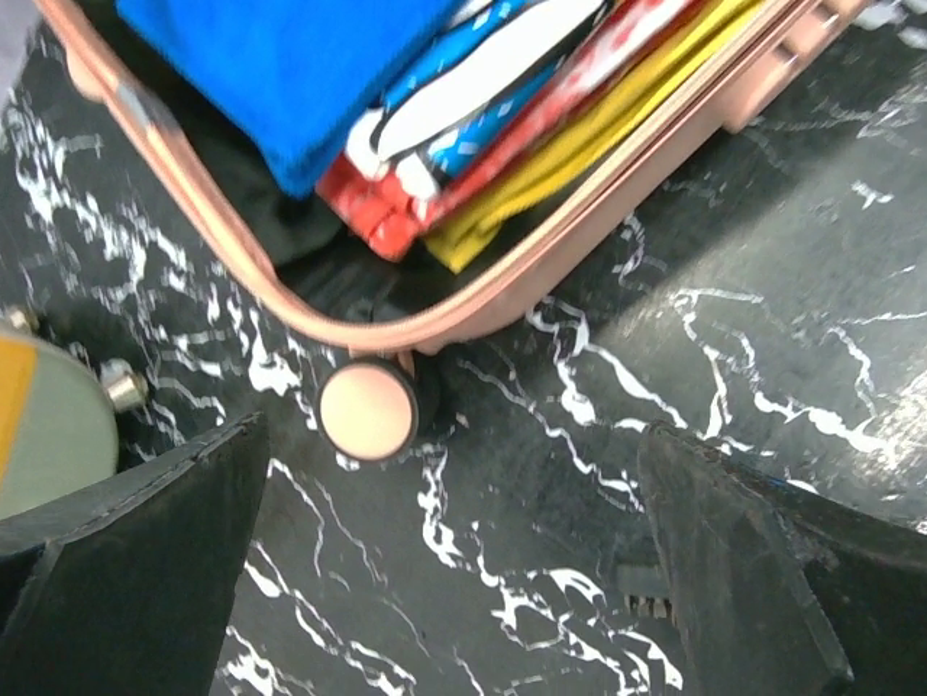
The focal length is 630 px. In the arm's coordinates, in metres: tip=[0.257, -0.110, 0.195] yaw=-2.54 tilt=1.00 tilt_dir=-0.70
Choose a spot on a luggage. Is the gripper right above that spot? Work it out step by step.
Luggage: pixel (371, 305)
Where the gripper would land: (588, 412)
Offset right in the image ≈ -0.074 m
Offset up in the image ≈ 0.046 m
Image right, in the arm's axes = (cos(yaw), sin(yaw)) = (cos(-2.54), sin(-2.54)) = (-0.824, -0.566)
Image up, in the arm's axes = (-sin(yaw), cos(yaw)) = (0.566, -0.824)
Move = offset right · image right + offset up · image up = -0.074 · (-0.824, -0.566) + 0.046 · (0.566, -0.824) = (0.087, 0.004) m
Target = tip + move = (0.257, -0.110) + (0.087, 0.004) = (0.344, -0.106) m
Distance to move = √(0.087² + 0.004²) = 0.087 m
Lined up (within 0.02 m)? 0.087 ≥ 0.02, so no
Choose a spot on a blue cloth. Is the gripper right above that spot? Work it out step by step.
Blue cloth: pixel (290, 61)
Where the gripper would land: (588, 412)
Offset right in the image ≈ -0.098 m
Offset up in the image ≈ 0.142 m
Image right, in the arm's axes = (cos(yaw), sin(yaw)) = (cos(-2.54), sin(-2.54)) = (-0.824, -0.566)
Image up, in the arm's axes = (-sin(yaw), cos(yaw)) = (0.566, -0.824)
Move = offset right · image right + offset up · image up = -0.098 · (-0.824, -0.566) + 0.142 · (0.566, -0.824) = (0.161, -0.062) m
Target = tip + move = (0.257, -0.110) + (0.161, -0.062) = (0.418, -0.172) m
Distance to move = √(0.161² + (-0.062)²) = 0.173 m
Lined up (within 0.02 m)? 0.173 ≥ 0.02, so no
